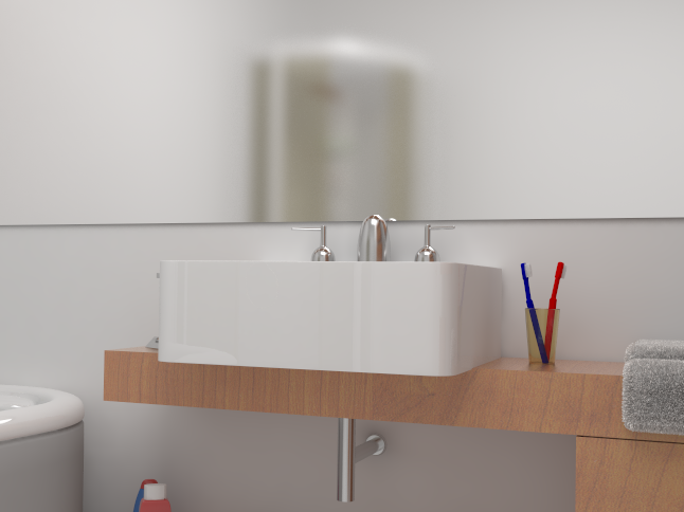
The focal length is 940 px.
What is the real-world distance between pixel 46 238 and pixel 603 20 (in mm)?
1656

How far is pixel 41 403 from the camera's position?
100 inches

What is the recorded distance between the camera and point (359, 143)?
243cm

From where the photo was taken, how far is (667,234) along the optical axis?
2180mm

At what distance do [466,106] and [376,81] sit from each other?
0.25 metres

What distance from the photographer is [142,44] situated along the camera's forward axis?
2.66 meters

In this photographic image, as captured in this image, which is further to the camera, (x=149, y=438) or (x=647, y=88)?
(x=149, y=438)

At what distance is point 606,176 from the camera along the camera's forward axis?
2.22 metres

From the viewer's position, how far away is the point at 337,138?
8.04 ft

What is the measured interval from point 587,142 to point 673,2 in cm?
36

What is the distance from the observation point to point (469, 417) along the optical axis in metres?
1.96

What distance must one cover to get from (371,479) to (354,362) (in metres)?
0.66

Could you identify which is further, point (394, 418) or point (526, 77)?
point (526, 77)

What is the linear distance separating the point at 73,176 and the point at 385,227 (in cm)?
100

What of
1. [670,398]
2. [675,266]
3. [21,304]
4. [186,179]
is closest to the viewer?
[670,398]

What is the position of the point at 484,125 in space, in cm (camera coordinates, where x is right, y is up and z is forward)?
(35, 32, 232)

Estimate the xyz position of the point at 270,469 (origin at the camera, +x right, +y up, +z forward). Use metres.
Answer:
(-0.19, -0.57, 2.49)

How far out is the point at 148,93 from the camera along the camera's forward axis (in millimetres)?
2647

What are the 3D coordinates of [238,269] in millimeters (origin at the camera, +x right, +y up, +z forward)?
(-214, -27, 1936)

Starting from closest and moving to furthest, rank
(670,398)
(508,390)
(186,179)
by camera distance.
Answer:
(670,398) → (508,390) → (186,179)

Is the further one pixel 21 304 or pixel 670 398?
pixel 21 304

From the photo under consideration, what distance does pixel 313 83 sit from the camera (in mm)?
2477

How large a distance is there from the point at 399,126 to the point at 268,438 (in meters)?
0.89
